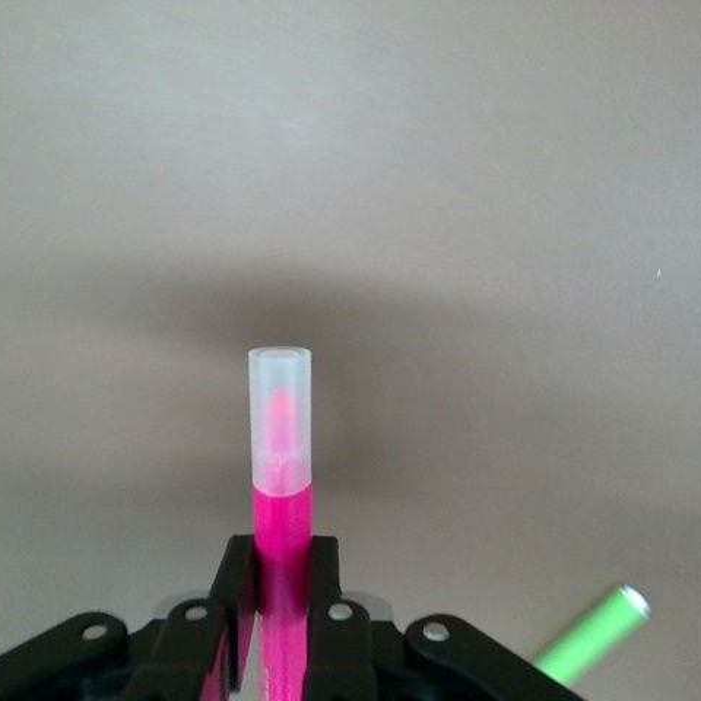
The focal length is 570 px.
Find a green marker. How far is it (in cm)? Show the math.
Position in the image: (622, 612)
Endpoints: (580, 620), (607, 652)
Apparent size = √((607 - 580)² + (652 - 620)²) = 42 px
True size ≈ 2.4 cm
Depth = focal length × true size / apparent size = 570 × 2.4 / 42 = 32.6 cm
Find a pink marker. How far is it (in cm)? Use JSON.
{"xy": [281, 371], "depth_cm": 13.9}
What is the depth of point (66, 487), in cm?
27.7
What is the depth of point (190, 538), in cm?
29.0
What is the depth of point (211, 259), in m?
0.251
